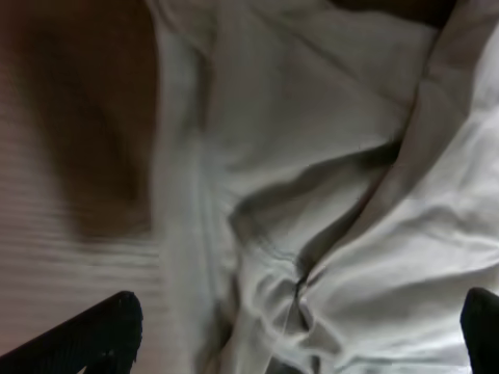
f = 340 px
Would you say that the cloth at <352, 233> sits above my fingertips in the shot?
Yes.
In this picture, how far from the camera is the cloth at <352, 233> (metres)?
0.114 m or so.
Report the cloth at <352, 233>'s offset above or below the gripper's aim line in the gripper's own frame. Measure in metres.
Move 0.008 m up.
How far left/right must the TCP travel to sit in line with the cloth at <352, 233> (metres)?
Looks like 0.020 m to the right.
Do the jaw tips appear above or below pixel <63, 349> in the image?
In the image, the jaw tips are above pixel <63, 349>.
